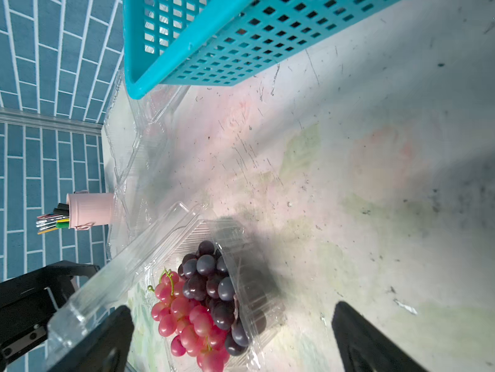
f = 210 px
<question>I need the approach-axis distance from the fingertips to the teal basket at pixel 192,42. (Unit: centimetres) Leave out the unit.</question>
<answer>7.8</answer>
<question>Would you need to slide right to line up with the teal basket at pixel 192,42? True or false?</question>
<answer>false</answer>
